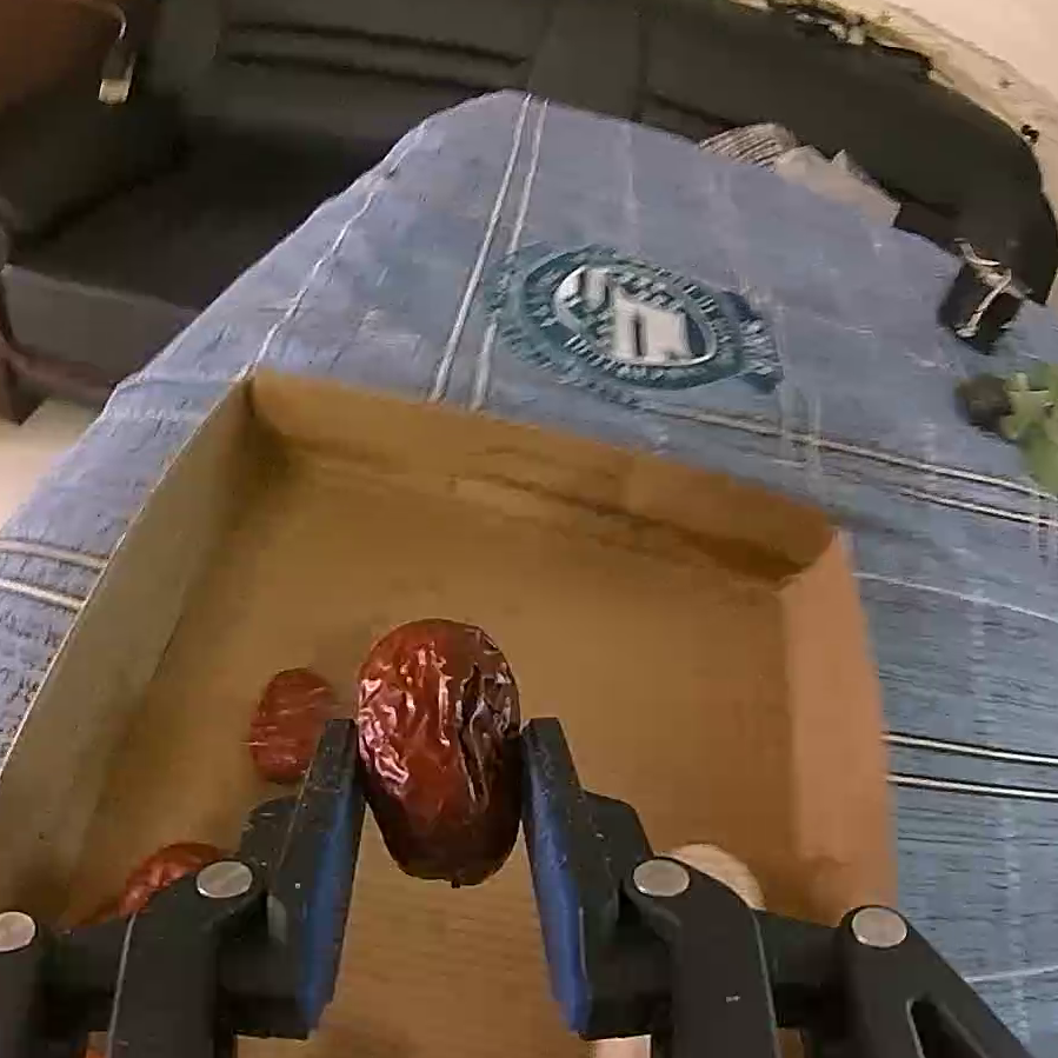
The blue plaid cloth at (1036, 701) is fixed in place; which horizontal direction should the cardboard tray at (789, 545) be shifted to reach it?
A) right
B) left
A
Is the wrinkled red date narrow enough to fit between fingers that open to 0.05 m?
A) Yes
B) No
A
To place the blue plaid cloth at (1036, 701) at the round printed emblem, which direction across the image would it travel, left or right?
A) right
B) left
B
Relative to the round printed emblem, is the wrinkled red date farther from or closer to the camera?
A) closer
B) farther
A
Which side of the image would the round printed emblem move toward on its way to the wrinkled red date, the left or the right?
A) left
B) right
A
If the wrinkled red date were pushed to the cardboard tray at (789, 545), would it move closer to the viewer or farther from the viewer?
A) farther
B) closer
A
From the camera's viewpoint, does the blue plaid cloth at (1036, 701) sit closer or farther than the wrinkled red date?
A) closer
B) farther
B
